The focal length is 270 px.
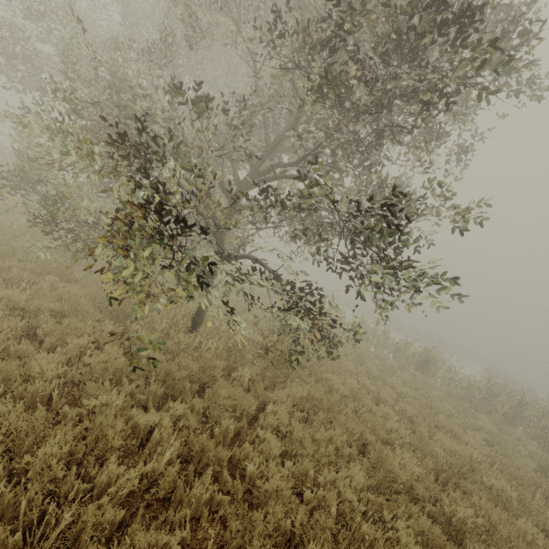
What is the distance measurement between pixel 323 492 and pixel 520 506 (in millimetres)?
4827

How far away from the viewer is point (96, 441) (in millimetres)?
3479

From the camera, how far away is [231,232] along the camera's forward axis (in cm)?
784

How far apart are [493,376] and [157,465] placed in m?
32.7

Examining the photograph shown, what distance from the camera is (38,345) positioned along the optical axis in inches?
187

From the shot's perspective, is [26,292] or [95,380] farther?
[26,292]

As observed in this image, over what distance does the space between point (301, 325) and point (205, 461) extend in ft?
9.28

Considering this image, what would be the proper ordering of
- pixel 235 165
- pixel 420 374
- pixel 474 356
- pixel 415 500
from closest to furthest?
pixel 415 500
pixel 235 165
pixel 420 374
pixel 474 356

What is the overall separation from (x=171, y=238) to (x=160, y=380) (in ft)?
8.79

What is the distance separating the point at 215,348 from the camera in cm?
655

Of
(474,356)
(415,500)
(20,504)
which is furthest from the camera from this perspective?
(474,356)

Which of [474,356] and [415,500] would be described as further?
[474,356]

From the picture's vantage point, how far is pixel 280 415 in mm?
5207

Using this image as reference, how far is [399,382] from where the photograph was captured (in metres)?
11.6

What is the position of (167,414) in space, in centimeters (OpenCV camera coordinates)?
(-167, 220, 430)

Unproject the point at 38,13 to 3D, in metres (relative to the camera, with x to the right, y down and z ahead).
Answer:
(-7.86, -8.68, 9.12)

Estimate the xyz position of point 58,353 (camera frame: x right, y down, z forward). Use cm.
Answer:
(-337, 124, 429)

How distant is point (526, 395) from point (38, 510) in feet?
104

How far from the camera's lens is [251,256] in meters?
6.97

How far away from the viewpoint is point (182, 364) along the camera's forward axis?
17.2 ft

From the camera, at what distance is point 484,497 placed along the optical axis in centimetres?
485

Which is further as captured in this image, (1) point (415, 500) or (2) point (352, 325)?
(2) point (352, 325)

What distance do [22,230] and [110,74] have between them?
5.56 meters
